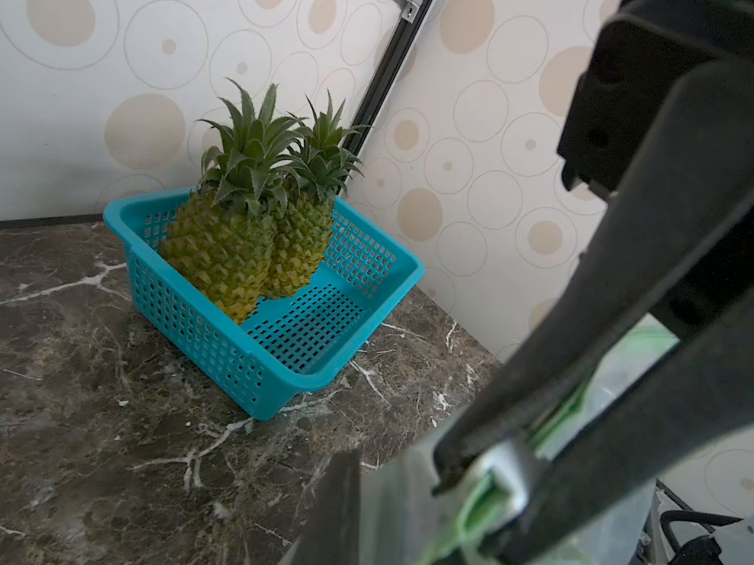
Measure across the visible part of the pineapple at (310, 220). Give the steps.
Real size ≈ 22.7 cm
Endpoints: (294, 293), (336, 113)
Size in the image = sqrt((336 - 294)^2 + (293 - 113)^2) = 185 px
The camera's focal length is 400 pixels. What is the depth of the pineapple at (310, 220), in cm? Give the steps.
Distance from the camera = focal length * real size / size in the image = 400 * 22.7 / 185 = 49.1 cm
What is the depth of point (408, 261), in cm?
61.6
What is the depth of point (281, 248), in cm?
49.4
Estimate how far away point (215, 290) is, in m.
0.391
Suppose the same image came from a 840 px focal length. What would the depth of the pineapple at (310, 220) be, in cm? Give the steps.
Distance from the camera = focal length * real size / size in the image = 840 * 22.7 / 185 = 103.1 cm
